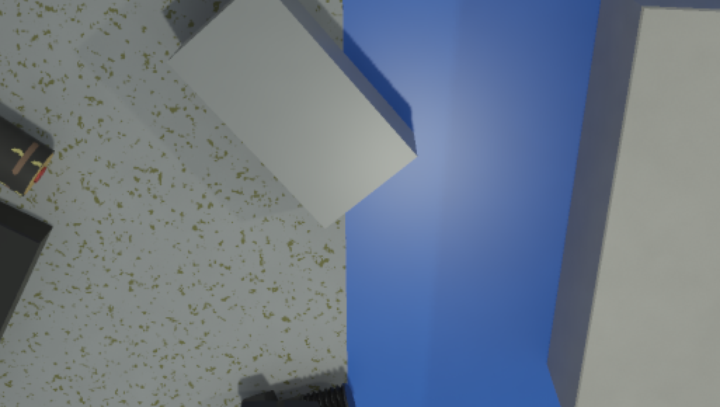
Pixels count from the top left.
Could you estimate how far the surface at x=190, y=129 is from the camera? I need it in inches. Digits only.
16.4
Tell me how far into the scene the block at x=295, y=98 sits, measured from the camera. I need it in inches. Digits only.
14.8
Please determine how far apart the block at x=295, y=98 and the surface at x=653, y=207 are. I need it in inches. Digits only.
6.1
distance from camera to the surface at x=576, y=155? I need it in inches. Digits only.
16.5
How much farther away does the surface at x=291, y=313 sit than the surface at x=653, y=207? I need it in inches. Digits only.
3.5
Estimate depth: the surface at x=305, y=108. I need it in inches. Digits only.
14.9
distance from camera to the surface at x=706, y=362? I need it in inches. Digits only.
15.5
